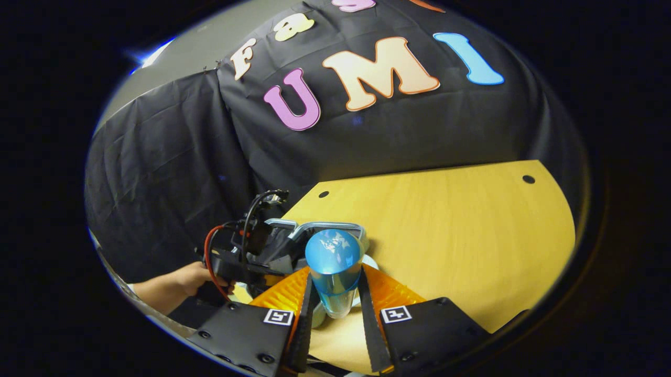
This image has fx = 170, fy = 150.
### From the camera, how far is the surface at (227, 122)? Answer in inches. Answer in JSON.
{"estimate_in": 31.4}

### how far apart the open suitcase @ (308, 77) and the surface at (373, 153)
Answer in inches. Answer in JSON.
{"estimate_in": null}

### If you measured straight from the surface at (448, 198) to the surface at (293, 309) with a ruler, what would you get? Answer in inches. Answer in JSON.
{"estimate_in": 21.4}

